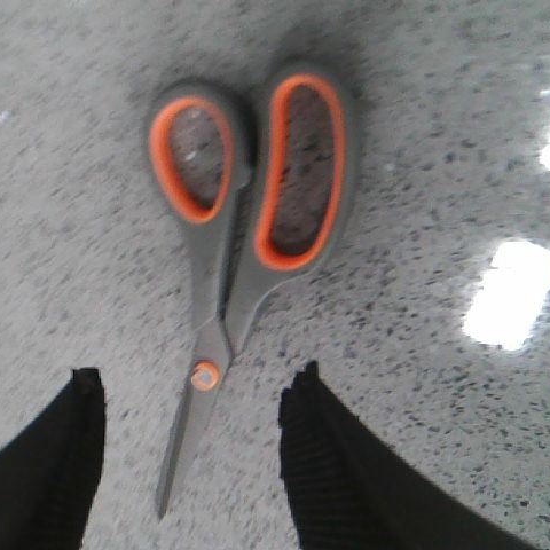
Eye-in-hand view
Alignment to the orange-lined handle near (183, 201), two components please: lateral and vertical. 0.1 inches left, 0.6 inches up
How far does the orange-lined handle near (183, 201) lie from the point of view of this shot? 8.2 inches
